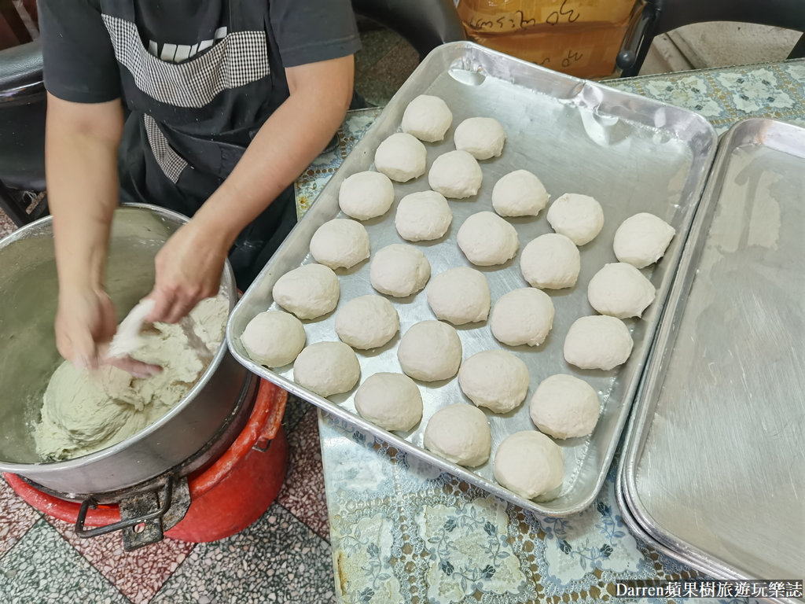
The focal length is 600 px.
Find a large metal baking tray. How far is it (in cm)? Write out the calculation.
Location: (565, 160)
Edge pixels: (380, 433), (617, 91)
Size in the image = √((617 - 380)² + (433 - 91)²) = 416 px
Physical size ≈ 56.3 cm
Depth = focal length × physical size / size in the image = 600 × 56.3 / 416 = 81.2 cm
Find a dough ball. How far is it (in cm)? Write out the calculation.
Location: (494, 380)
Edge pixels: (459, 370), (527, 388)
Size in the image = √((527 - 459)² + (388 - 370)²) = 70 px
Physical size ≈ 7.6 cm
Depth = focal length × physical size / size in the image = 600 × 7.6 / 70 = 65.1 cm
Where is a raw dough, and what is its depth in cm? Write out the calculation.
Location: (123, 393)
Edge pixels: (37, 447), (229, 309)
Size in the image = √((229 - 37)² + (447 - 309)²) = 236 px
Physical size ≈ 30.1 cm
Depth = focal length × physical size / size in the image = 600 × 30.1 / 236 = 76.5 cm
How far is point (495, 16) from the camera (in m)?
1.14
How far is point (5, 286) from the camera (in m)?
0.75
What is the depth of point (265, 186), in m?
0.73
